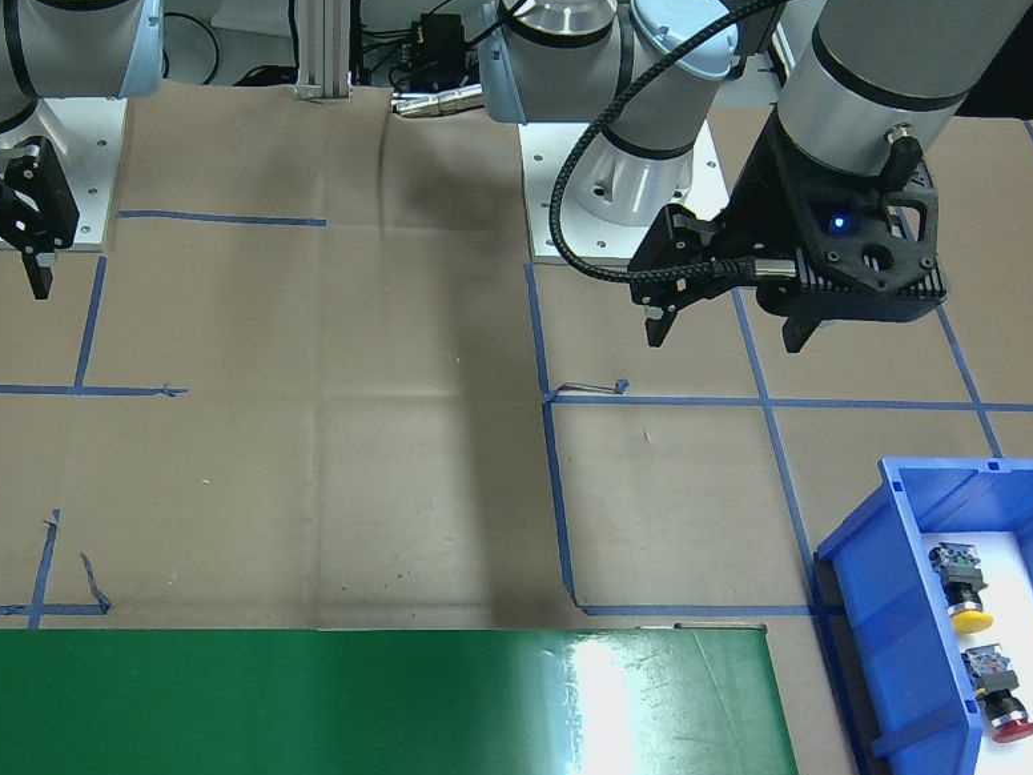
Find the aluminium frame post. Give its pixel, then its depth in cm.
(324, 12), 109.0 cm
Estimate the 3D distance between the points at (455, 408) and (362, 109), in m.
0.44
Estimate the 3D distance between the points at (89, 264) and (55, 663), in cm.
49.8
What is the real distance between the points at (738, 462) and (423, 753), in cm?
46.5
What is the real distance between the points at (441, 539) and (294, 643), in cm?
20.0
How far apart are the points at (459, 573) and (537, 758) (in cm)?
20.6
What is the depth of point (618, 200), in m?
1.07
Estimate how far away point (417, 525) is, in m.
0.90
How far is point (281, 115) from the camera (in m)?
1.17
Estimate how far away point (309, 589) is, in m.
0.86
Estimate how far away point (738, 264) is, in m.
0.53
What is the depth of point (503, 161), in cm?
114.8
